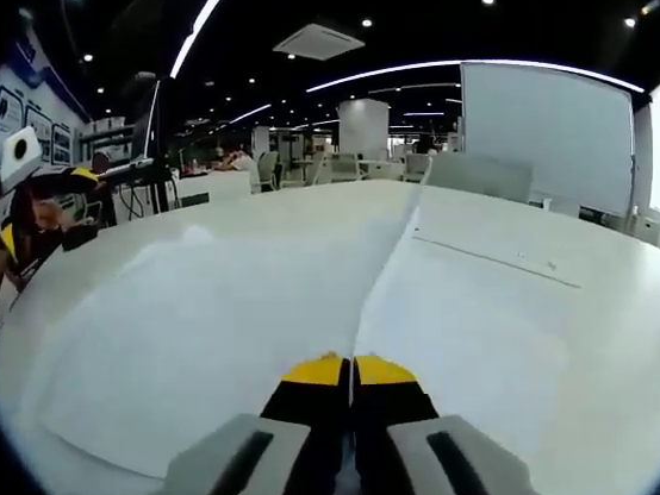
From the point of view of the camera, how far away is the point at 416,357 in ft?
0.406

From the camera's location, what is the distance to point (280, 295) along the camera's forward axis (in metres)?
0.190

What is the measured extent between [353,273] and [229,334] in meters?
0.124

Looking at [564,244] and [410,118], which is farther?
[410,118]

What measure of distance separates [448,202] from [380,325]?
1.668ft

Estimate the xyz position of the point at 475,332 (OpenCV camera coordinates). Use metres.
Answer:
(0.093, 0.056, 0.136)

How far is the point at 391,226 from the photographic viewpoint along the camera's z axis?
1.199 feet

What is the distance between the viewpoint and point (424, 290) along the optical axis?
19.2 centimetres

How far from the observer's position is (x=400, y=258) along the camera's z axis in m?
0.254

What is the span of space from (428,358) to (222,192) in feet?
6.888

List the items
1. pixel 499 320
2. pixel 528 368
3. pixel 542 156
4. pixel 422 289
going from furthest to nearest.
pixel 542 156, pixel 422 289, pixel 499 320, pixel 528 368

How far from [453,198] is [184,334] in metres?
0.687

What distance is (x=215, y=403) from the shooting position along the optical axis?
0.093 m

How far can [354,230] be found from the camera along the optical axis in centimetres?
34.9

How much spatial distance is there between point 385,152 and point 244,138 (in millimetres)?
3207

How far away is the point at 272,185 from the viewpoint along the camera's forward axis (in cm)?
267.2

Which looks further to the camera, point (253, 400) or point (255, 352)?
point (255, 352)

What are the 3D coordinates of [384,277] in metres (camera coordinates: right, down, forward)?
(0.047, 0.027, 0.216)

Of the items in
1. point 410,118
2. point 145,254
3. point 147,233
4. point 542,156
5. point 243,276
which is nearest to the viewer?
point 243,276

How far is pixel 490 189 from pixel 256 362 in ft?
3.184

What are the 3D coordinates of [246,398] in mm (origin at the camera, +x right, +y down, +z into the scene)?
(-41, 71, 99)

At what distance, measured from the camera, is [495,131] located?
32.33 inches

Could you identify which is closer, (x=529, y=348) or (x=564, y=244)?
(x=529, y=348)
